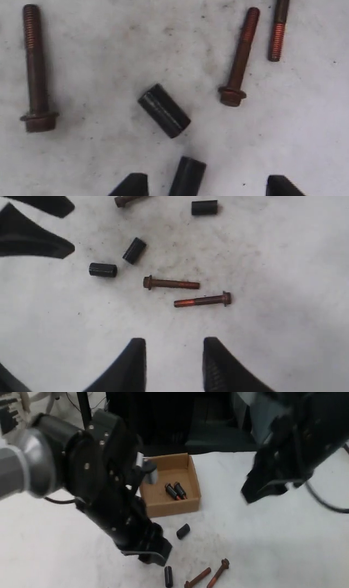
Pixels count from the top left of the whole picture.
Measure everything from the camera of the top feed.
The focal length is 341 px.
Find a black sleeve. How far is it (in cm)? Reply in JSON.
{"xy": [186, 186], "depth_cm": 21.4}
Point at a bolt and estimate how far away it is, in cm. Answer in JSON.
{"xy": [238, 56], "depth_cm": 23.9}
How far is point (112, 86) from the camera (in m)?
0.220
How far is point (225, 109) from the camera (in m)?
0.242
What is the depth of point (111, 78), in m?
0.220
